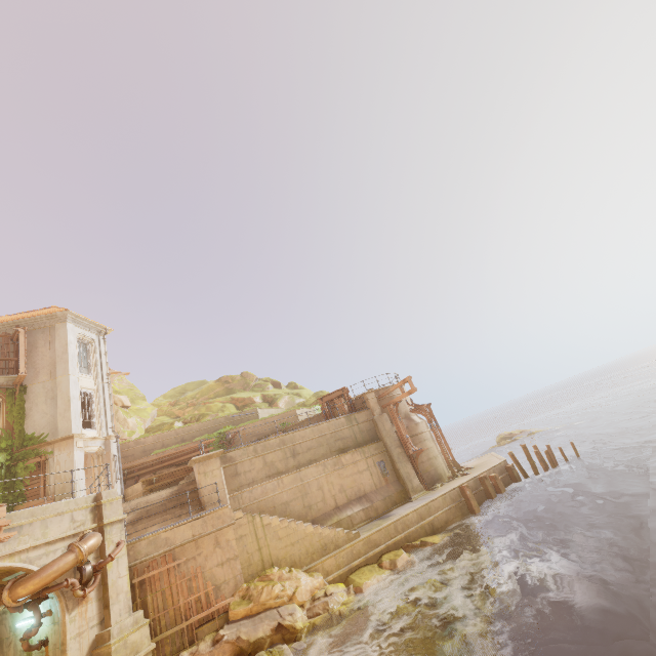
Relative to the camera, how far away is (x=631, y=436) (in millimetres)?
25547

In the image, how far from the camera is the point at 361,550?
14844 mm

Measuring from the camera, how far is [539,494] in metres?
20.2

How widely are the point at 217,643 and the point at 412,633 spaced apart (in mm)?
6474

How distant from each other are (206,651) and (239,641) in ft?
3.55

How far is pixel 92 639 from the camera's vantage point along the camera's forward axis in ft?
32.1

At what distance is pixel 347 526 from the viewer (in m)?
17.4

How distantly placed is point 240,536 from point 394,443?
11.1 meters

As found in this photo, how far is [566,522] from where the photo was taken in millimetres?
14883

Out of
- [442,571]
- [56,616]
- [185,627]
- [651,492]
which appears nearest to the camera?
[56,616]

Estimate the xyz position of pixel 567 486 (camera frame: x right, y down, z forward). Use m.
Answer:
(14.37, 9.51, 19.69)

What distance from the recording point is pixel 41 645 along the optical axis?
960 cm

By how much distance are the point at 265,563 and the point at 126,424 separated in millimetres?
20111

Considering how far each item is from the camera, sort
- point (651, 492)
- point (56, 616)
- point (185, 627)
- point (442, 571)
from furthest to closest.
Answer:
point (651, 492), point (442, 571), point (185, 627), point (56, 616)

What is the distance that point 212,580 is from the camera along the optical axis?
40.4 ft

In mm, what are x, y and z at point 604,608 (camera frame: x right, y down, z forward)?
(7027, 7131, 8344)

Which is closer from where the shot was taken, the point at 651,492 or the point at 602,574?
the point at 602,574

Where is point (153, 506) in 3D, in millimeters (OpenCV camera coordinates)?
(-8413, 8610, 15789)

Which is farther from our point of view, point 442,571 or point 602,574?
point 442,571

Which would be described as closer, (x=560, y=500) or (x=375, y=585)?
(x=375, y=585)

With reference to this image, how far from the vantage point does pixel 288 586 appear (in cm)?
1277

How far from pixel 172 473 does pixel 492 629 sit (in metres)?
18.7

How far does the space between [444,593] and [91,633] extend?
37.0 feet
